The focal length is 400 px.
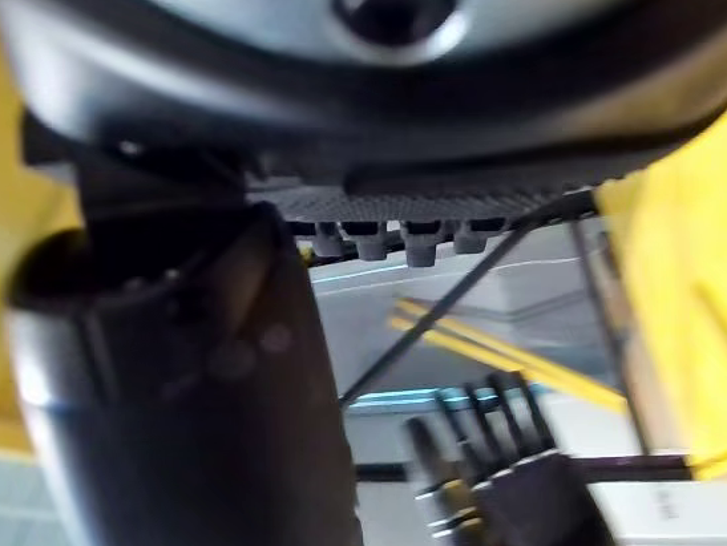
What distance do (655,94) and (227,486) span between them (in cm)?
7.7

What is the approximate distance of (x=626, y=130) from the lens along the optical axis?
0.185ft

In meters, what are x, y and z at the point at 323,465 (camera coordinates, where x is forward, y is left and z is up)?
(0.065, 0.007, -0.032)

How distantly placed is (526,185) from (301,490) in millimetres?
59

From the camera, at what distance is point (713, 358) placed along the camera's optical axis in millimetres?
340

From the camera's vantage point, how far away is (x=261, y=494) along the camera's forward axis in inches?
2.24

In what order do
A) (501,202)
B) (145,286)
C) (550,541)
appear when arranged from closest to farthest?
(145,286)
(501,202)
(550,541)

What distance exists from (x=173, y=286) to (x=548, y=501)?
30.0 centimetres

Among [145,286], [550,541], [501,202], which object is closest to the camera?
[145,286]

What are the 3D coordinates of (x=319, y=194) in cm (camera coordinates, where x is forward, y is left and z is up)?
(6.6, 0.7, 1.3)

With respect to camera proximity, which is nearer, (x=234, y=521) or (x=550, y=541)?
(x=234, y=521)

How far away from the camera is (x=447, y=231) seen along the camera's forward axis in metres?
0.11

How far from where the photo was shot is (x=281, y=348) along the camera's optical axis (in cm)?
5.7

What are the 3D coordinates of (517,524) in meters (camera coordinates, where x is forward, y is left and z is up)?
(0.258, -0.100, -0.163)

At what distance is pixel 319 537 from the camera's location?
0.07 m

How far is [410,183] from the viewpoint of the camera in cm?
6.3

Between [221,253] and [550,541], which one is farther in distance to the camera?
[550,541]

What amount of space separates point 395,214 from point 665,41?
45mm

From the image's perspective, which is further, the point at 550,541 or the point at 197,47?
the point at 550,541

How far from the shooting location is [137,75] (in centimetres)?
4.8

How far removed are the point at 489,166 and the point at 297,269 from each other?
3.3 centimetres

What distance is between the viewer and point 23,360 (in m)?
0.05

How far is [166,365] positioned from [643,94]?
0.07 meters
